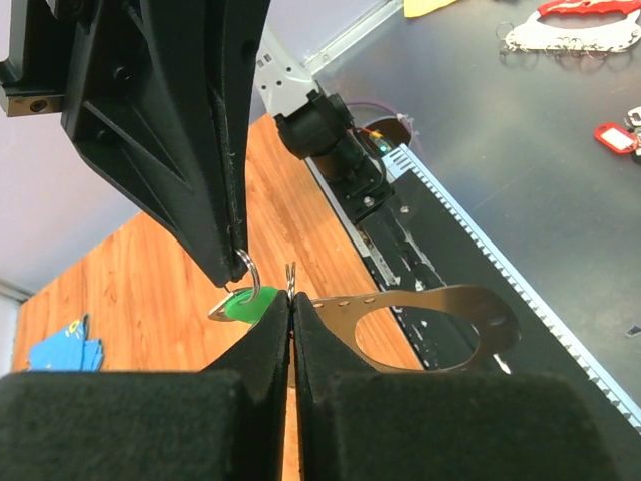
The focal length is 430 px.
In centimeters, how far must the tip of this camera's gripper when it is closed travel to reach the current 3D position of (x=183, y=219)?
4.9

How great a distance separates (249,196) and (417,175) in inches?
11.07

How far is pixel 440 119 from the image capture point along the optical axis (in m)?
0.60

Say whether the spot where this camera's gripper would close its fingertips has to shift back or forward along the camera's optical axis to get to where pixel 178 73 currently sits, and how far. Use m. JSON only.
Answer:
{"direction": "back", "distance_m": 0.026}

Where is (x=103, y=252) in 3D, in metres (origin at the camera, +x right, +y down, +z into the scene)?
(-0.442, 0.023, 0.851)

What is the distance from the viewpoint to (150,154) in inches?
5.68

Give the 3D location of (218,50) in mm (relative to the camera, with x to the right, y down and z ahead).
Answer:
(-31, -58, 131)

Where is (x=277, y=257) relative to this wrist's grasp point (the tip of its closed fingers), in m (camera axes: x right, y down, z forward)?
(-0.052, 0.004, 0.470)

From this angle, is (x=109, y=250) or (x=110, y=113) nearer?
(x=110, y=113)

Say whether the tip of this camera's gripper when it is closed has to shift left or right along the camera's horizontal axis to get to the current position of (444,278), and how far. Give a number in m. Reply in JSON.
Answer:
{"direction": "right", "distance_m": 0.145}

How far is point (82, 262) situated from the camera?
2.860ft

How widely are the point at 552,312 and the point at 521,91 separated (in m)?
0.29

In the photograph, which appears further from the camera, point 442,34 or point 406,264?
point 442,34

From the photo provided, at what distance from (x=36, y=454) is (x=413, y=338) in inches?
18.25

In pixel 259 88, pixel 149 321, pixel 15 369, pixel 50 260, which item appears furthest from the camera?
pixel 50 260

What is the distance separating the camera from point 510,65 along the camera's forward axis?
0.59 m

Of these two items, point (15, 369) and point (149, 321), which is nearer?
point (149, 321)

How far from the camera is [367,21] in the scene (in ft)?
2.59

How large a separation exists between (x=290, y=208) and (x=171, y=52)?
0.54m

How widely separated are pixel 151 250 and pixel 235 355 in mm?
744

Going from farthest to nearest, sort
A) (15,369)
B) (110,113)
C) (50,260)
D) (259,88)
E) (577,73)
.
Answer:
(50,260), (15,369), (577,73), (259,88), (110,113)

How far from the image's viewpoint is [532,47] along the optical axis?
0.58 m

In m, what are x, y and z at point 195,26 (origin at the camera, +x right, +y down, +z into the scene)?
(-0.035, -0.061, 0.121)

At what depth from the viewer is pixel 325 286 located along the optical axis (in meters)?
0.56

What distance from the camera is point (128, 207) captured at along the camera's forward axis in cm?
90.7

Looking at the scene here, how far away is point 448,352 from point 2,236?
88.8cm

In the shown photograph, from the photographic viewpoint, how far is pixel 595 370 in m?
0.38
